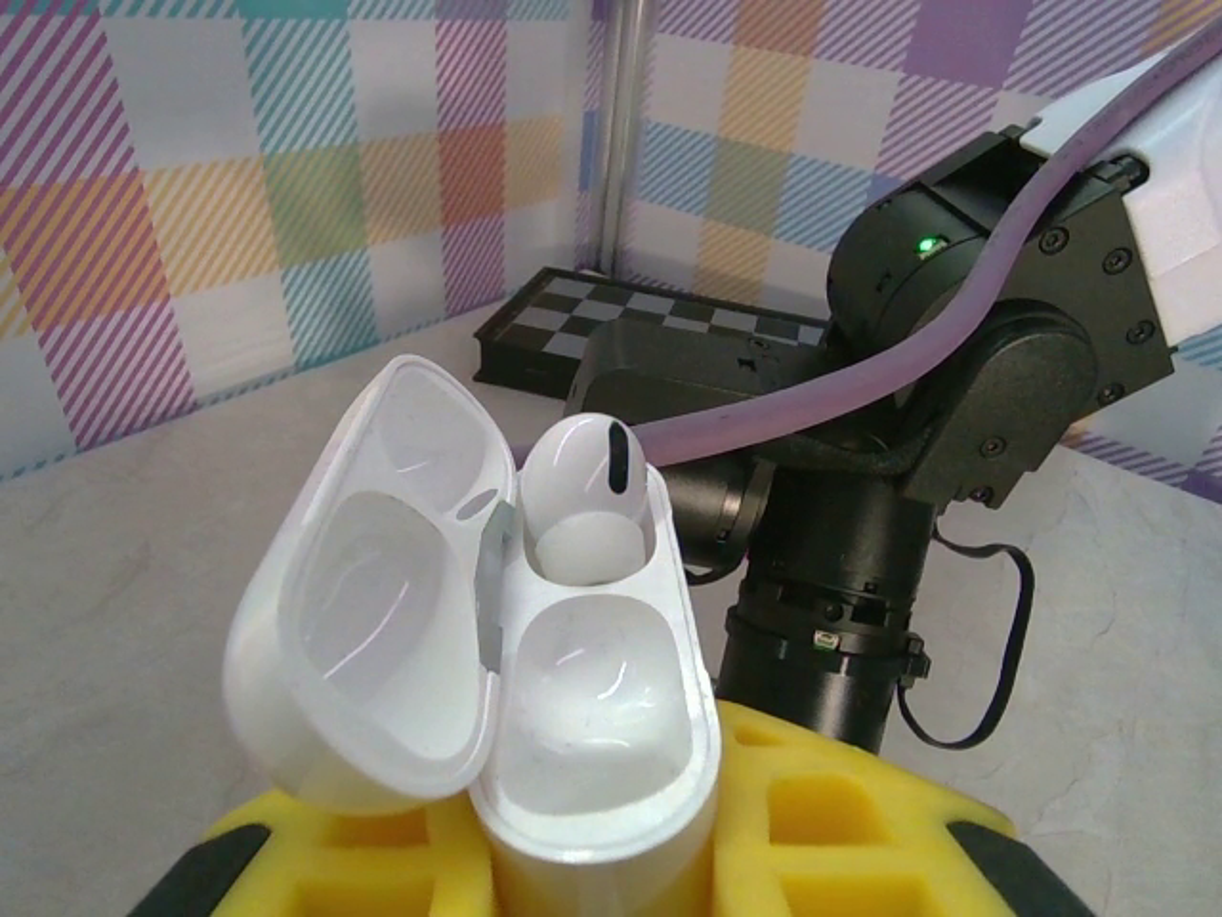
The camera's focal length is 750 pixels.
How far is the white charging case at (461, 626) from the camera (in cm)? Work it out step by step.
Physical size ~ 3.8 cm
Opposite edges: (276, 538), (719, 749)
Apparent size = sqrt((719 - 276)**2 + (749 - 538)**2) = 491 px
Distance = focal length * physical size / apparent size = 750 * 3.8 / 491 = 5.8 cm
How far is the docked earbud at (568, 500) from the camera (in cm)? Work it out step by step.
Physical size ~ 1.4 cm
Opposite edges: (522, 500), (646, 500)
Apparent size = 646 - 522 = 124 px
Distance = focal length * physical size / apparent size = 750 * 1.4 / 124 = 8.5 cm
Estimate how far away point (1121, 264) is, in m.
0.17
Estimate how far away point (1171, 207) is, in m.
0.17
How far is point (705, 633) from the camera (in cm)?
42.1
